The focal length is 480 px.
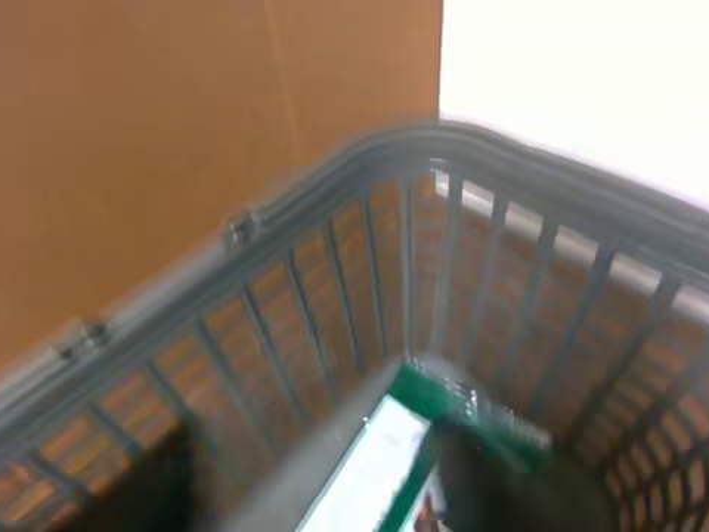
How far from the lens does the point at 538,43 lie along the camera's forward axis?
0.49 m

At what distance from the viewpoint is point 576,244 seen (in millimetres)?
301

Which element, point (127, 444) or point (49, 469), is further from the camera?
point (127, 444)

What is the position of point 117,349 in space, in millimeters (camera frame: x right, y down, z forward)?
(-126, 44, 244)

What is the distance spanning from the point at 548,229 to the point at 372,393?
0.24m

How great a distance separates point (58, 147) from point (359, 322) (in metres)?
0.27

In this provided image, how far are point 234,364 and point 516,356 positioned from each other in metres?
0.23

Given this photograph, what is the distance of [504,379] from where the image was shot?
1.442 feet

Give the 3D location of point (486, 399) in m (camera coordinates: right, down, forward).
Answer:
(0.125, 0.128, 0.469)

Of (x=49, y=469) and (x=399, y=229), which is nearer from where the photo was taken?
(x=49, y=469)

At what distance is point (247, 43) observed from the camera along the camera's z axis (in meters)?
0.39

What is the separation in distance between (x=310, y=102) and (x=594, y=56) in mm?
270

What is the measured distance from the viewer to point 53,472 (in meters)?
0.25

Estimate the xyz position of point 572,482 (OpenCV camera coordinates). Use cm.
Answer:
(18.1, 18.1, 41.4)

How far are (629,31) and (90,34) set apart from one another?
0.43 meters

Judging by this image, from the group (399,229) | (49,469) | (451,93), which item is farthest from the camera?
(451,93)

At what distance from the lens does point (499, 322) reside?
0.40 metres

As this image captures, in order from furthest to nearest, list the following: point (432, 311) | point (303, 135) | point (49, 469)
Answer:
1. point (303, 135)
2. point (432, 311)
3. point (49, 469)

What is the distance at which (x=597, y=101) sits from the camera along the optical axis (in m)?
0.49

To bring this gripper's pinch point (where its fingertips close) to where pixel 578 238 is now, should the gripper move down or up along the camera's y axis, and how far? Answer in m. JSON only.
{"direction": "up", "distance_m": 0.050}

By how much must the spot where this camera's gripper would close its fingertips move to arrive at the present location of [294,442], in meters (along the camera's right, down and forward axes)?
(-0.046, 0.127, 0.339)

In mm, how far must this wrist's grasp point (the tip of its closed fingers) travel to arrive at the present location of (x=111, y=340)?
188

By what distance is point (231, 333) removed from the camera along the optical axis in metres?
0.31

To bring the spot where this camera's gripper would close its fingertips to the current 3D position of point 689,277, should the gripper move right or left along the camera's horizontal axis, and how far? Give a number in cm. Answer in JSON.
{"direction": "right", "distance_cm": 18.1}

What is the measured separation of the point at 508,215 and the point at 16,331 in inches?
14.53

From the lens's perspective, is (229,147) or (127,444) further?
(229,147)

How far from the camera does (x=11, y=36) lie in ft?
0.86
